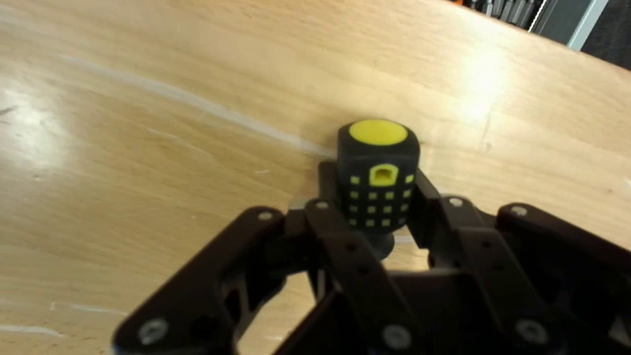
point <469, 144> range from camera: 18.9cm.
camera depth of point <478, 96>: 17.9cm.
depth reading for the screwdriver @ <379, 184>: 14.8cm.
distance from point <117, 24> to the screwdriver @ <379, 184>: 13.3cm.
